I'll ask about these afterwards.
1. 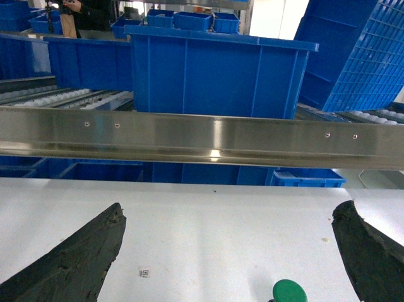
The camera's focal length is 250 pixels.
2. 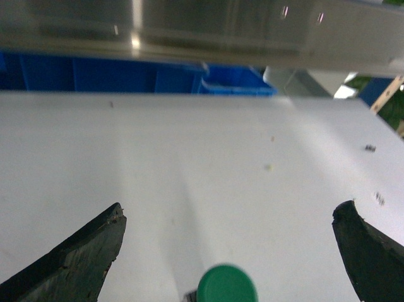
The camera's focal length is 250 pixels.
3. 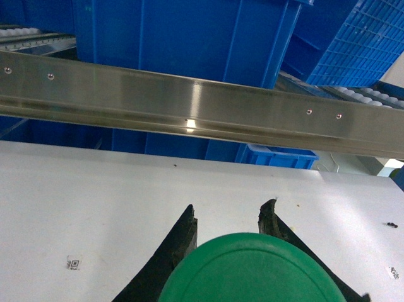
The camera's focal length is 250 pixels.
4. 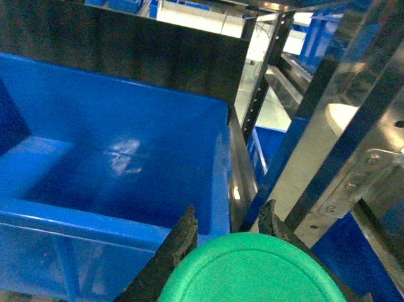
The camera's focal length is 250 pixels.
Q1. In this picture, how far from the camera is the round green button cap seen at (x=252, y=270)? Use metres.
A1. 0.063

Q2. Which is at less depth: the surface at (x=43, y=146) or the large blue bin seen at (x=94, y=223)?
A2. large blue bin seen at (x=94, y=223)

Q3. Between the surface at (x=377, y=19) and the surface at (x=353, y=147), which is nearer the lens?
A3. surface at (x=377, y=19)

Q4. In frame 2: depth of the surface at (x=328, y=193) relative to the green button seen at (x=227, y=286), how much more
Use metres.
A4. 0.184

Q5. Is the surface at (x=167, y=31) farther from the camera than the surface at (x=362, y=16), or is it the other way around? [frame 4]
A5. surface at (x=167, y=31)

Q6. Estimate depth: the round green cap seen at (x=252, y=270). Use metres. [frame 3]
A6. 0.064

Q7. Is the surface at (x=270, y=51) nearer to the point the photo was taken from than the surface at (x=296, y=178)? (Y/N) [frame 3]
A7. Y

